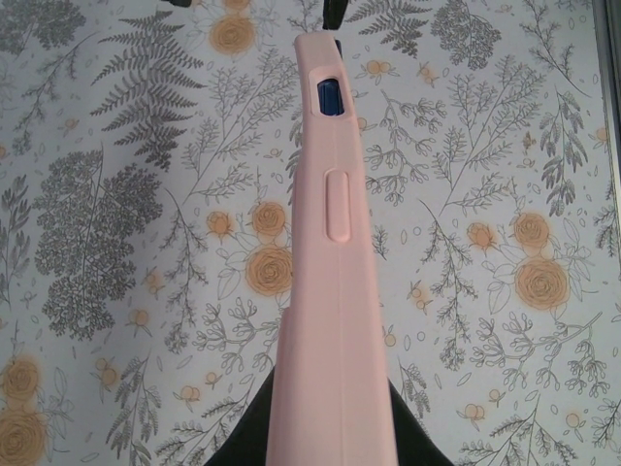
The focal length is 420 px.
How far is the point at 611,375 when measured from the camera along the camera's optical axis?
29.2 cm

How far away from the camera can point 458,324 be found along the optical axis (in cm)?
30.6

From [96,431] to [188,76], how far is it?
0.951 feet

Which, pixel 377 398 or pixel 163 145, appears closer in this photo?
pixel 377 398

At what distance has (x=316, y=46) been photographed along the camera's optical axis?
0.393 feet

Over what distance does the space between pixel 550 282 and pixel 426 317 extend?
98mm

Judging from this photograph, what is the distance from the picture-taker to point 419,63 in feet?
1.169

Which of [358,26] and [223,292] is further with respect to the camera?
[358,26]

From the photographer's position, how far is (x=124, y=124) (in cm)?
35.8

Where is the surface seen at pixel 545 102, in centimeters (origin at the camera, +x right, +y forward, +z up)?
(19.5, 34.2, 10.8)

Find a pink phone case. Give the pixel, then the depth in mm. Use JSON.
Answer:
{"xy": [332, 244], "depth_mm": 65}

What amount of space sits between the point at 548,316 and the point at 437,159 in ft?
0.475

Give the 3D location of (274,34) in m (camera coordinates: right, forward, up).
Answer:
(-0.032, 0.371, 0.176)

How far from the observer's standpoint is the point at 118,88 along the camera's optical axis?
0.366 m

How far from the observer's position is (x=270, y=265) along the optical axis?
0.324 meters

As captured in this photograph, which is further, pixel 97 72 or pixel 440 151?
pixel 97 72

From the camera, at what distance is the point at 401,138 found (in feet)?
1.121

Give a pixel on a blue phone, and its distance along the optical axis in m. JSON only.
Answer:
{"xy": [328, 97], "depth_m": 0.100}

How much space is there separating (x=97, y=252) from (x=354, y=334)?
1.073 ft
